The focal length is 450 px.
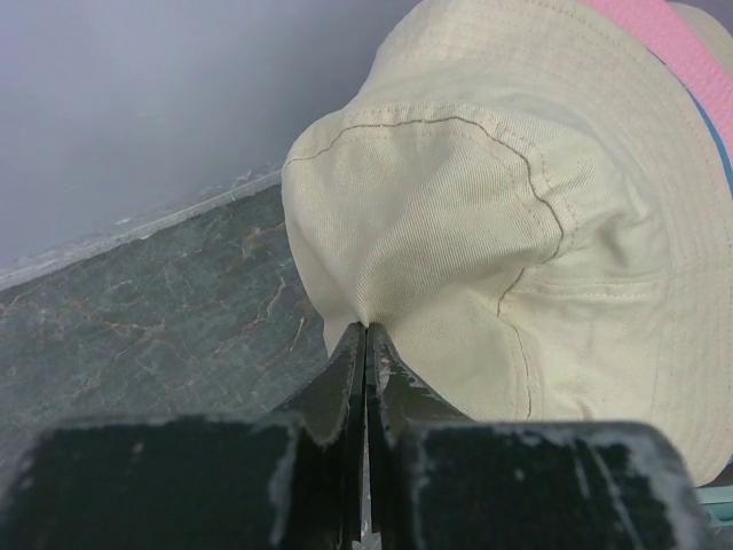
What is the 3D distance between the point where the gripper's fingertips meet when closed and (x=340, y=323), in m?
0.02

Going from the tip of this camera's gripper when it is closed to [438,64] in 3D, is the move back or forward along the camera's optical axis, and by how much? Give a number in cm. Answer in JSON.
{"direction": "forward", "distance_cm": 2.7}

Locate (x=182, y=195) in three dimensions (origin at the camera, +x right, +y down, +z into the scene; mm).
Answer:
(-184, -76, 430)

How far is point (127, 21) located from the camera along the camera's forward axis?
10.94 inches

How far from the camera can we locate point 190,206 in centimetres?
44.2

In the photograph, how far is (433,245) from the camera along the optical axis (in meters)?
0.14

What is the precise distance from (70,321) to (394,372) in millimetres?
411

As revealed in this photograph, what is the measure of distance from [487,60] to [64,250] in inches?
16.20

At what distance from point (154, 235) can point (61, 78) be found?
0.18 metres

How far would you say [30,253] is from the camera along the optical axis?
0.40 metres

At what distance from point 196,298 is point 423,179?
1.097ft

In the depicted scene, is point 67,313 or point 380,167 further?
point 67,313

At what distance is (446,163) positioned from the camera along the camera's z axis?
139mm

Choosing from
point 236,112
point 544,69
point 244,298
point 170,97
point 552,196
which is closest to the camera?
point 552,196

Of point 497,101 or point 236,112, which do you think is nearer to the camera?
point 497,101

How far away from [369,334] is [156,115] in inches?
12.02

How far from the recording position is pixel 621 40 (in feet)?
0.62

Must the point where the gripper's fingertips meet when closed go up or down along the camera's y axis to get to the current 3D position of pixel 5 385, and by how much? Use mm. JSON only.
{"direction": "down", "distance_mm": 76}

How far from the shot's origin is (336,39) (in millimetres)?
370

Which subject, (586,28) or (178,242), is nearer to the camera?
(586,28)

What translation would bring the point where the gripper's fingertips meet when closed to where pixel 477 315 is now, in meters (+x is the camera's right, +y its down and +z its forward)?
(0.037, -0.005, 0.002)

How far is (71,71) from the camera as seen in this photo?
287mm

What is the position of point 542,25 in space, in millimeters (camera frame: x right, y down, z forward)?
(71, -104, 186)

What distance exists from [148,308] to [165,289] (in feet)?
0.08

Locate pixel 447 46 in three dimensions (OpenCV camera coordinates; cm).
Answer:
(3.0, -9.3, 18.0)

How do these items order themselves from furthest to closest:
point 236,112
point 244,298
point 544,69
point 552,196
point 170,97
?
point 244,298
point 236,112
point 170,97
point 544,69
point 552,196

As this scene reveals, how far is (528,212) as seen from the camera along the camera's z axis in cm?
13.9
